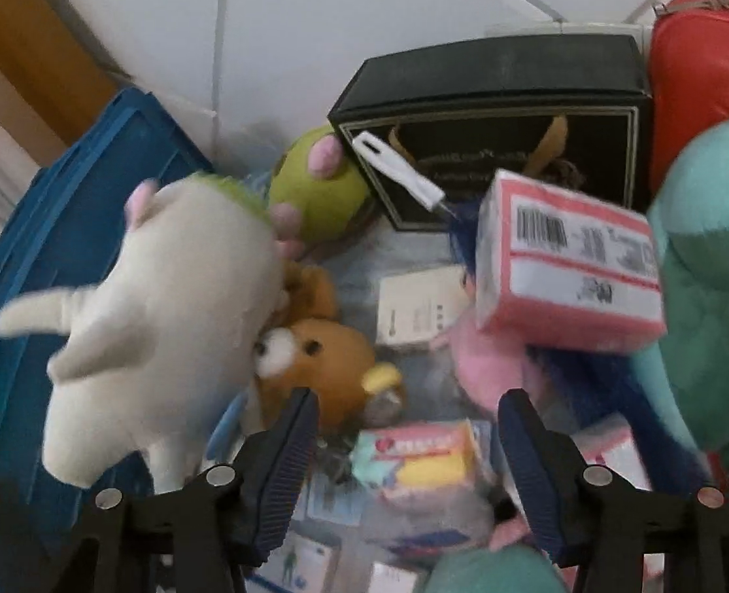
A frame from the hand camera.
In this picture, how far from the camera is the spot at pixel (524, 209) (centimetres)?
Close to 20.1 cm.
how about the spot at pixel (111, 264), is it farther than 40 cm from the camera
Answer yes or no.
No
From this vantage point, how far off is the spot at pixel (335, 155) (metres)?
Roughly 0.364 m.
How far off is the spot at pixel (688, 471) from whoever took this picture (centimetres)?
18.2 cm, roughly.
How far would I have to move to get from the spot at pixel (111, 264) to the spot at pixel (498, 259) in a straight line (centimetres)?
Close to 32.4 cm.
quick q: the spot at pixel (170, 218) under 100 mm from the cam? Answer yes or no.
No
